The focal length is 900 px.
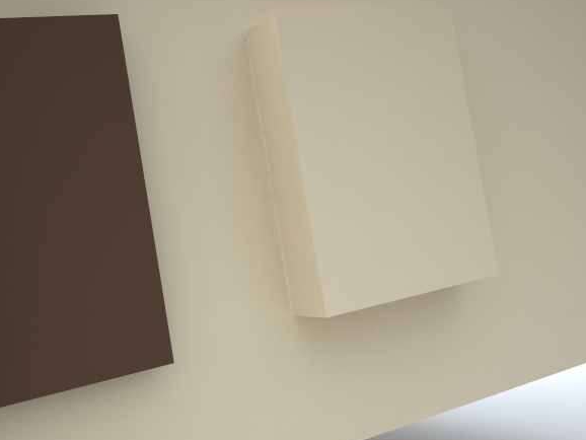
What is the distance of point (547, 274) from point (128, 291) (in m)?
2.56

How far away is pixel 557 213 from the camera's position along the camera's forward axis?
520cm

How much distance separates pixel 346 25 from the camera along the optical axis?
4146 mm

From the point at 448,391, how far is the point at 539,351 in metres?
0.69

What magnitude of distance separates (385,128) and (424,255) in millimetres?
629

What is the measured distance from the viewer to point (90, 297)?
3.55m

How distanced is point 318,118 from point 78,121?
3.55ft

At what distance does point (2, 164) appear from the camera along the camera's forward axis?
11.1ft

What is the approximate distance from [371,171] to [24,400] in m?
1.82

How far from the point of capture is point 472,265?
4.44 m

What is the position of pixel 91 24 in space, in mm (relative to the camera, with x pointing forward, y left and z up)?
(3629, 830, 805)

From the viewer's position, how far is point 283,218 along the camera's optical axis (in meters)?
4.14

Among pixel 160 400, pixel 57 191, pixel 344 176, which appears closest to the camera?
pixel 57 191

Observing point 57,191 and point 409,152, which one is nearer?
point 57,191

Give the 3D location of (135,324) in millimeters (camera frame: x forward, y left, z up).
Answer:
(3645, 640, -424)

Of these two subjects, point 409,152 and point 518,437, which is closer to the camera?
point 409,152

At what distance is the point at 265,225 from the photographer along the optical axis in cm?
415

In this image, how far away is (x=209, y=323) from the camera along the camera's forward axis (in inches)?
156

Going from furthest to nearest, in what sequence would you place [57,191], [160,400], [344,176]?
[344,176] → [160,400] → [57,191]

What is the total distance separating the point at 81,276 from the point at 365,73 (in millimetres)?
1620

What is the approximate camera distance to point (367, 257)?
4108mm

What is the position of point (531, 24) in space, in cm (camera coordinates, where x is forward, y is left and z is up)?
(522, -138, 113)

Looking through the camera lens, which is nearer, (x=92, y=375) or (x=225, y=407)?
(x=92, y=375)
